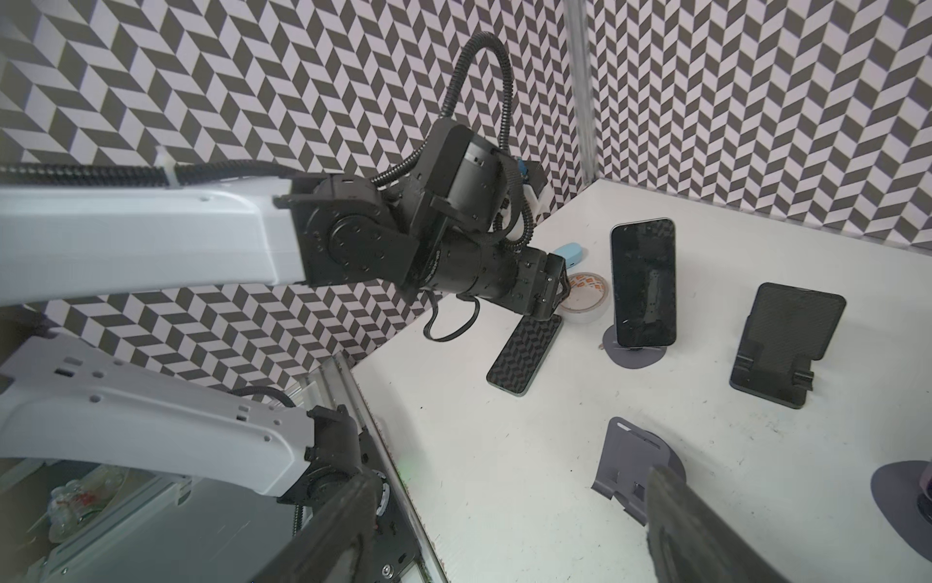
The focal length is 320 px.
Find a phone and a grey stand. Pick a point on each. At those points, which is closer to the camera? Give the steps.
Phone: at (642, 241), depth ≈ 37.2 cm
Grey stand: at (626, 357), depth ≈ 45.7 cm
Comparison: 37.2 < 45.7
Closer: phone
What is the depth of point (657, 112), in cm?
62.5
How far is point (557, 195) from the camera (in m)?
0.82
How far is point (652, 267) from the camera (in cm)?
37.8
